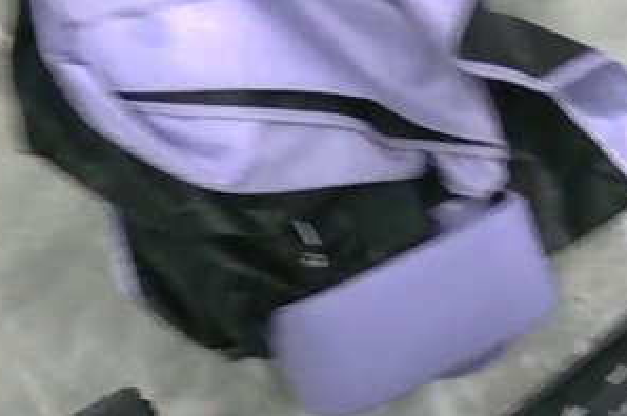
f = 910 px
Query: With x growing to the right, is centre_x minus the smooth rounded lilac handle's x greater than zero?
A. yes
B. no
Result: B.
Query: Suppose a camera move to centre the smooth rounded lilac handle is too small. Which side of centre will the smooth rounded lilac handle still be on, right or left?
A. left
B. right
Result: B.
